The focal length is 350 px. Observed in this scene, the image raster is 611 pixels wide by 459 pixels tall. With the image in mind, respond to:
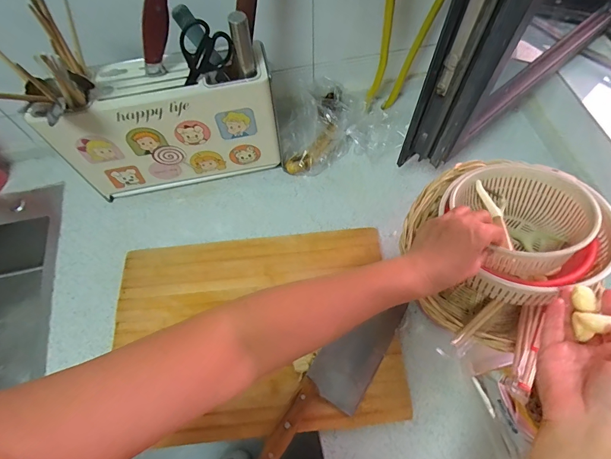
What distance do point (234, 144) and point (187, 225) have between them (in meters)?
0.189

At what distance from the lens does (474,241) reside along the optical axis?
36.6 cm

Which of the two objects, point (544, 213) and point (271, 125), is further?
point (271, 125)

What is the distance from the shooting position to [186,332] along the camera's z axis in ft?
0.880

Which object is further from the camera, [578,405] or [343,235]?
[343,235]

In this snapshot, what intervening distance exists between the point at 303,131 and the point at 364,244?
0.842 ft

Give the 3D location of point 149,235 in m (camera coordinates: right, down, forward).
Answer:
(-0.300, 0.011, 0.674)

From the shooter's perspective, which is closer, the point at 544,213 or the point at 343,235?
the point at 544,213

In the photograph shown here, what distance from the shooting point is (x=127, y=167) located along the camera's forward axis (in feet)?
1.984

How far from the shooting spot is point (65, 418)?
18.8cm

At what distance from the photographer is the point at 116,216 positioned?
2.267ft

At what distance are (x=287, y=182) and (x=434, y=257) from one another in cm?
40.6

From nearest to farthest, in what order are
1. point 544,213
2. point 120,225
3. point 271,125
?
1. point 544,213
2. point 271,125
3. point 120,225

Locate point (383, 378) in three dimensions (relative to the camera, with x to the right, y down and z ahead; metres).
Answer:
(0.118, 0.226, 0.533)

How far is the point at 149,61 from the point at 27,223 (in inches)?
17.78

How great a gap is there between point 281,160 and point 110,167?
0.988 feet

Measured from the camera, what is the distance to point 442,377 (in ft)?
1.804

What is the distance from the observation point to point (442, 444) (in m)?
0.508

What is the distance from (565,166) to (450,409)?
528 mm

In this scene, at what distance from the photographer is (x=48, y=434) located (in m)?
0.180

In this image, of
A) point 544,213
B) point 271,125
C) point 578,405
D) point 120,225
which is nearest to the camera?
point 578,405

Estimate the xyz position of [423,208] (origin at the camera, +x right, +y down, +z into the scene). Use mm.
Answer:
(174, -31, 517)

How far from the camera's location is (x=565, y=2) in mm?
747
